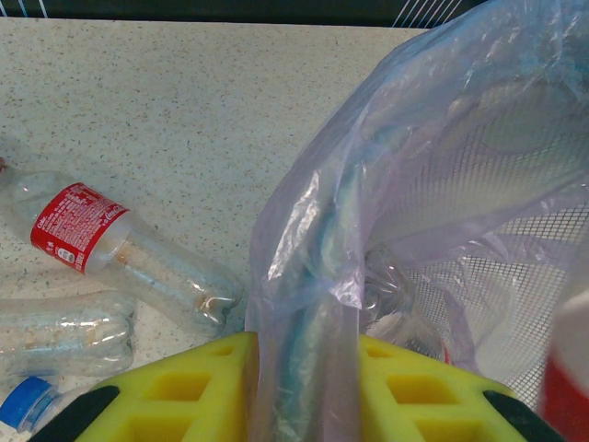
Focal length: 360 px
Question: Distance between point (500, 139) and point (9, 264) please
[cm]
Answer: The distance is about 35.9cm.

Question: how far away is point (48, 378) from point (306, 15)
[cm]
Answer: Straight line: 52.7cm.

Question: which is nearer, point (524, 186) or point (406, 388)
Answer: Point (406, 388) sits closer.

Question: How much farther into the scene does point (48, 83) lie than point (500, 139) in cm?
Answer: Around 21.4cm deeper.

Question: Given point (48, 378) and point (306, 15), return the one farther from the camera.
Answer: Point (306, 15) sits farther back.

